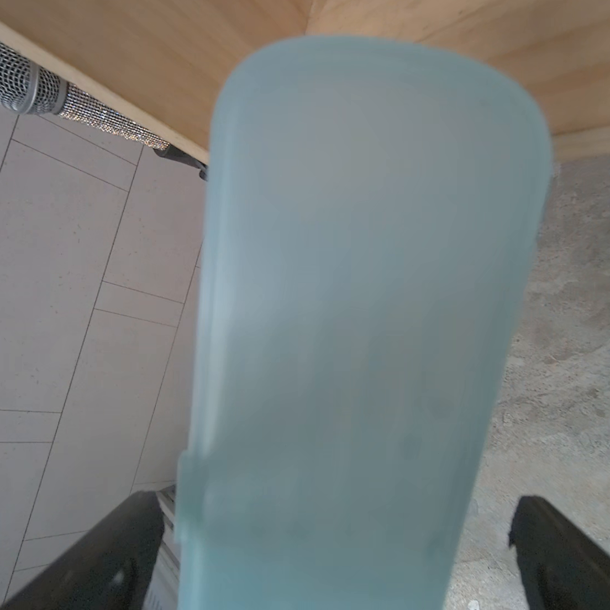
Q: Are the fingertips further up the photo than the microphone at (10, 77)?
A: No.
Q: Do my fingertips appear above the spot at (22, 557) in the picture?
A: Yes.
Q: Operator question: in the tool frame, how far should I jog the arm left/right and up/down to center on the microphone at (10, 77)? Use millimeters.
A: Left by 217 mm and up by 101 mm.
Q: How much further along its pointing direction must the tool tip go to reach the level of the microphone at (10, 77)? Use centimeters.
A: 21.8 cm.
